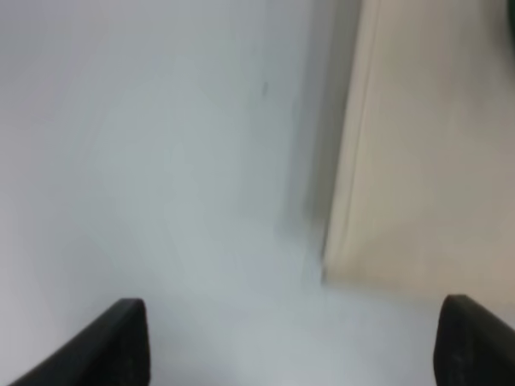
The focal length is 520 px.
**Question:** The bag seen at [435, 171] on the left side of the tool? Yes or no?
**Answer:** no

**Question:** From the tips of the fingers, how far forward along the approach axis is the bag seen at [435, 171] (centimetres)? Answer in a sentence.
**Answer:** To be level with the bag seen at [435, 171], the gripper must still advance 20 cm.

